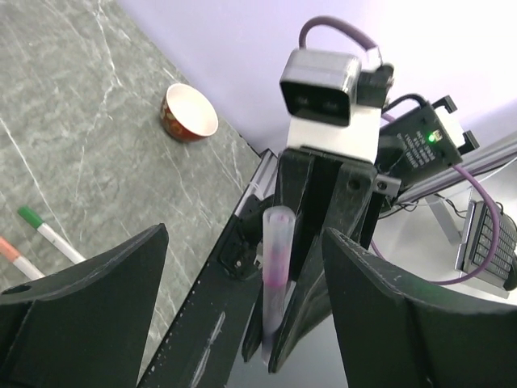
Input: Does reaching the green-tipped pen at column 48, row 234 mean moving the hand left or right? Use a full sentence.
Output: Compared with the jaws, the green-tipped pen at column 48, row 234 is off to the left.
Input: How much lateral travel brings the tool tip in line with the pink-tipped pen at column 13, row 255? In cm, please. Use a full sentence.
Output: To be in line with the pink-tipped pen at column 13, row 255, the fingertips should slide 27.0 centimetres to the left.
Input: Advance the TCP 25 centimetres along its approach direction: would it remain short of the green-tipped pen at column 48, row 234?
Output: no
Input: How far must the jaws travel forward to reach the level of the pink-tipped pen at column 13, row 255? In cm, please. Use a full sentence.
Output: In the pointing direction, the distance still to close between the jaws and the pink-tipped pen at column 13, row 255 is 8.7 centimetres.
